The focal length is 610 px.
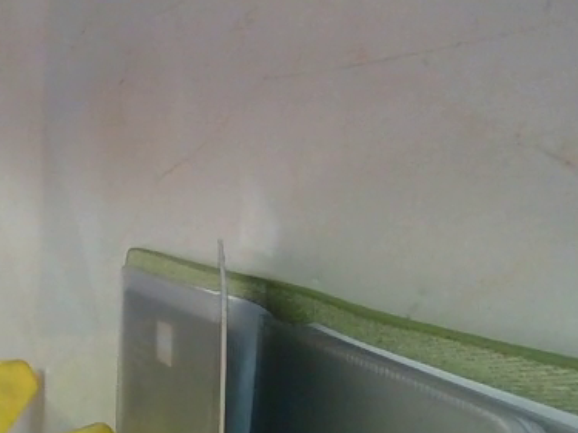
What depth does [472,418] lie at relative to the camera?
0.084m

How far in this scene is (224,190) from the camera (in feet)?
0.493

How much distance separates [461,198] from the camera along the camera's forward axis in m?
0.100

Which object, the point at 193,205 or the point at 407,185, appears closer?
the point at 407,185

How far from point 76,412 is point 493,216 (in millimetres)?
186

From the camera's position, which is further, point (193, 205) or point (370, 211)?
point (193, 205)

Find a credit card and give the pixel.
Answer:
(224, 349)

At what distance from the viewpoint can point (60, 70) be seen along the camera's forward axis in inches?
9.62

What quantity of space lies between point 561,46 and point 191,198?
98 mm

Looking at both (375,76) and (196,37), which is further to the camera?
(196,37)

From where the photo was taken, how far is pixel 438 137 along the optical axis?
4.10 inches

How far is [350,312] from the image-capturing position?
0.113 m

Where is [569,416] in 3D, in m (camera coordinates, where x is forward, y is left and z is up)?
(0.080, -0.035, -0.026)

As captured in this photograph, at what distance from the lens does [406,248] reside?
0.353 ft

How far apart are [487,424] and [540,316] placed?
0.057 feet

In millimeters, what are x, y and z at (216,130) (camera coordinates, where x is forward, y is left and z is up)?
(154, 19, 22)

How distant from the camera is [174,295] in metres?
0.151
